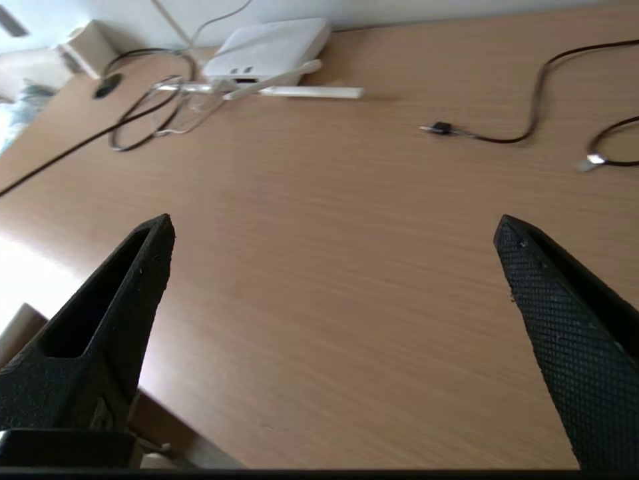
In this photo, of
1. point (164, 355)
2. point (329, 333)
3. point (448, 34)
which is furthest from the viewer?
point (448, 34)

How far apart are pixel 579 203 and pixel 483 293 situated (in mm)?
103

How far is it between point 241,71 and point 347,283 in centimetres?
39.5

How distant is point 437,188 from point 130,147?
56.3cm

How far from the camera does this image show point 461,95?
0.45 m

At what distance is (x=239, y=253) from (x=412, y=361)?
0.741 feet

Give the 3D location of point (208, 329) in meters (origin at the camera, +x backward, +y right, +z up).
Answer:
(-0.434, -0.115, -0.091)

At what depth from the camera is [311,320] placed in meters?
0.39

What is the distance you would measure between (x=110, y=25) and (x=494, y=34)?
83.1 centimetres

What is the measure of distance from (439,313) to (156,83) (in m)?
0.73

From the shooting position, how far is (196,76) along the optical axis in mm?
765

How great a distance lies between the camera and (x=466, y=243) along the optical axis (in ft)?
1.19

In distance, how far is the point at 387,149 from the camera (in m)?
0.46

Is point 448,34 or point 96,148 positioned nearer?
point 448,34

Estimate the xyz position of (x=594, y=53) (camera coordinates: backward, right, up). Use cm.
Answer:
(-40.7, 25.4, 17.2)

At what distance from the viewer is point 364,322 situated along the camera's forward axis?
1.198 ft

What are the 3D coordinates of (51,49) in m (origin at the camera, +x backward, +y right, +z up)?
(-1.135, -0.732, 0.519)

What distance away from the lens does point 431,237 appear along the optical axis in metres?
0.38

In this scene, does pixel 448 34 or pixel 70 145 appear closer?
pixel 448 34

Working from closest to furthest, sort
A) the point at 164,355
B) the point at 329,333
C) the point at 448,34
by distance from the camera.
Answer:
1. the point at 329,333
2. the point at 164,355
3. the point at 448,34

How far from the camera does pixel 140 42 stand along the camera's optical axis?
3.015 ft

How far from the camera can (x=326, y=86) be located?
561 millimetres

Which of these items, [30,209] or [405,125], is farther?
[30,209]
